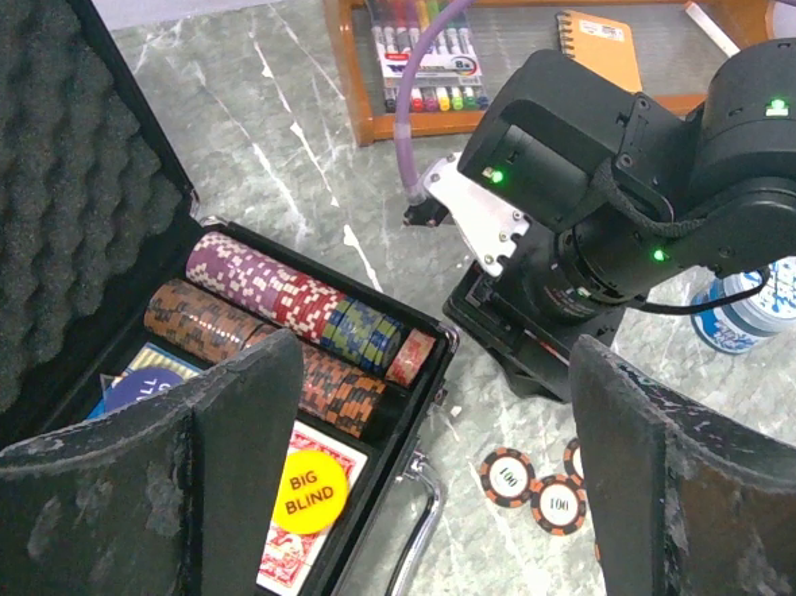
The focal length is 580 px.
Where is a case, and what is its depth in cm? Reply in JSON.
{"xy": [45, 228], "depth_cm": 32.1}
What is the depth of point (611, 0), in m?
0.662
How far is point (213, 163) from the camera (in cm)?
48.5
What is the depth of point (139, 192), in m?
0.372
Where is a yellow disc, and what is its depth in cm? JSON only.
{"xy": [315, 482], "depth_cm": 35.1}
